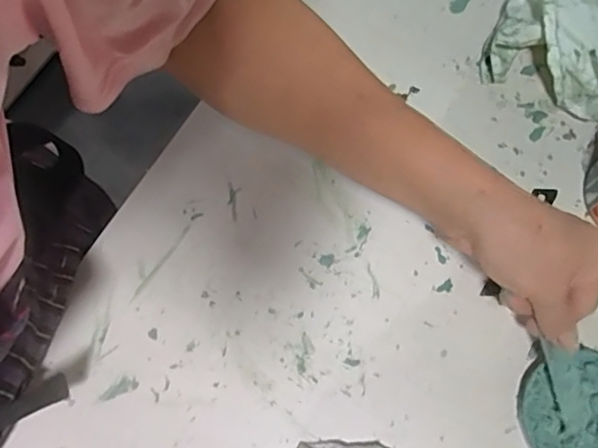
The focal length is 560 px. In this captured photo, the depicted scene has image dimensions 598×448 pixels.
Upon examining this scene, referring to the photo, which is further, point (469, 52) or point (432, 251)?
point (469, 52)

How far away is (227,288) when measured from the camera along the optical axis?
40.4 cm

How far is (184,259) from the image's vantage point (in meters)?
0.414

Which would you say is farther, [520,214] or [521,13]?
[521,13]

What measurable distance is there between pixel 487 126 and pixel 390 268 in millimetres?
145

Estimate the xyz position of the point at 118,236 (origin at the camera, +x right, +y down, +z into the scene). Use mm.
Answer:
(-133, 9, 418)

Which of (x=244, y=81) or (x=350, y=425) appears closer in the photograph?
(x=244, y=81)

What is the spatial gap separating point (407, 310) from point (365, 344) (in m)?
0.039

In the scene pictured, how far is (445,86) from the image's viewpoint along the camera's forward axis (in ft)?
1.509

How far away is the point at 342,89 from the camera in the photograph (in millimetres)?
307

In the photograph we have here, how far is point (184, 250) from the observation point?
41.6 centimetres

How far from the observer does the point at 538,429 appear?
35.7 cm

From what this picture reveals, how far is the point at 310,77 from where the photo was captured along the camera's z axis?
30.7cm

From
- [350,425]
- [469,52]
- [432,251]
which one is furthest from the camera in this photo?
[469,52]

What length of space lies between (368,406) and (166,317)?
0.152 metres

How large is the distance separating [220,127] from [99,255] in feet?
0.434

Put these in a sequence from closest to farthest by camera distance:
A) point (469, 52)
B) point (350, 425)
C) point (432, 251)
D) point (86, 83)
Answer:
point (86, 83) < point (350, 425) < point (432, 251) < point (469, 52)

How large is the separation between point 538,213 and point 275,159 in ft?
0.660

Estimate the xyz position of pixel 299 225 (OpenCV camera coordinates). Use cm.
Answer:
(0.0, 0.1, 41.7)

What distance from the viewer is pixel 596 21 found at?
1.339ft

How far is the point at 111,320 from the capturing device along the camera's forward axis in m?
0.399

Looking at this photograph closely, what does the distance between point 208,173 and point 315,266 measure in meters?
0.109

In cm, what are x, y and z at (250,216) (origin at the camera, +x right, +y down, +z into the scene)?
(-3.6, -0.6, 42.1)
